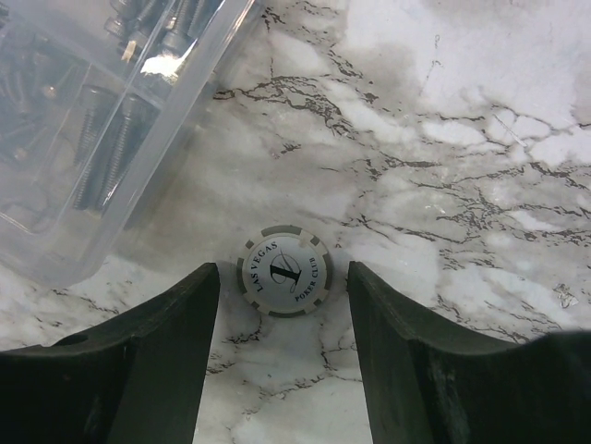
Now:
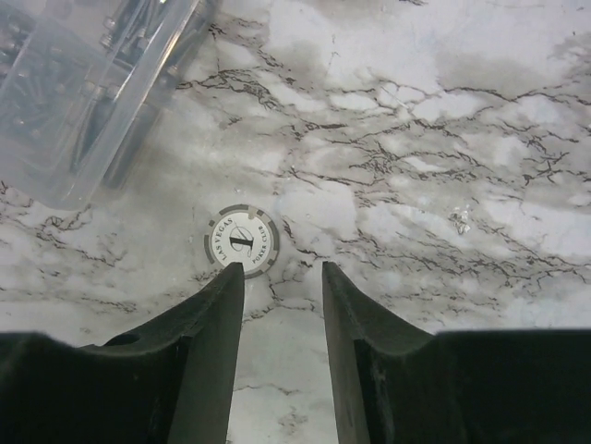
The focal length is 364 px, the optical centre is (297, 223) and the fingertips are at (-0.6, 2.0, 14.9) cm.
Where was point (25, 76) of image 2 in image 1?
[3, 72]
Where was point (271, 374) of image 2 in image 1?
out of view
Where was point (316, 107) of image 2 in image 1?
[402, 137]
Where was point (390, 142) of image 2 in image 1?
[494, 190]
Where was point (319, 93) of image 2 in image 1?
[409, 118]
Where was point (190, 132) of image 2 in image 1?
[230, 160]
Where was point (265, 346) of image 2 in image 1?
[311, 418]
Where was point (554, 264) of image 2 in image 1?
out of view
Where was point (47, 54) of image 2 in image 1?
[32, 44]
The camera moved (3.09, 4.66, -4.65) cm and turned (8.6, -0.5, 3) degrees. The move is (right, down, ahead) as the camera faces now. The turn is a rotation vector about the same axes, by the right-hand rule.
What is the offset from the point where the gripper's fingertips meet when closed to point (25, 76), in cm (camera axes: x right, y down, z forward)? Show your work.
Match in image 1: (3, 72)
Lens distortion: small
With the camera's turn undone = (3, 72) rotated by (-8.6, 0.5, -3) degrees = (16, 148)
Shift in y = 148 − 76 = 72 px
Pixels from centre = 148 − 223 = -75 px
Depth = (focal length × move down − pixels from centre × move ahead) ÷ shift = (364 × 4.66 − (-75) × (-4.65)) ÷ 72 = (1696.24 − 348.75) ÷ 72 = 1347.49 ÷ 72 = 18.7 cm
Right of the camera ≈ -14.2 cm
Down from the camera ≈ -7.7 cm
Offset = (right, down, depth) − fingertips = (-14.2, -7.7, 18.7) − (-0.6, 2.0, 14.9) = (-13.6, -9.7, 3.8) cm
Between the fingers? no
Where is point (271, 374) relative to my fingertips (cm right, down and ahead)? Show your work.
Match in image 1: out of view, so can't triangulate
Estimated depth ≈ 20.0 cm
Right of the camera = (x − centre x) × depth ÷ focal length = (271 − 297) × 20.0 ÷ 364 = -1.4 cm
Down from the camera = (y − centre y) × depth ÷ focal length = (374 − 223) × 20.0 ÷ 364 = 8.3 cm
Offset = (right, down, depth) − fingertips = (-1.4, 8.3, 20.0) − (-0.6, 2.0, 14.9) = (-0.8, 6.3, 5.1) cm
Between the fingers? no
